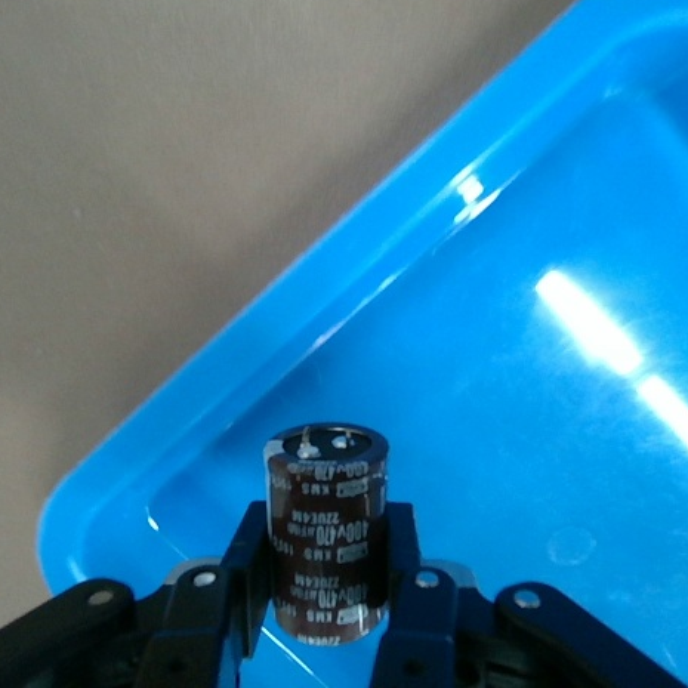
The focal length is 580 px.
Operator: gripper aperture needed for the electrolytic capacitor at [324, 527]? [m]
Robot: 0.027 meters
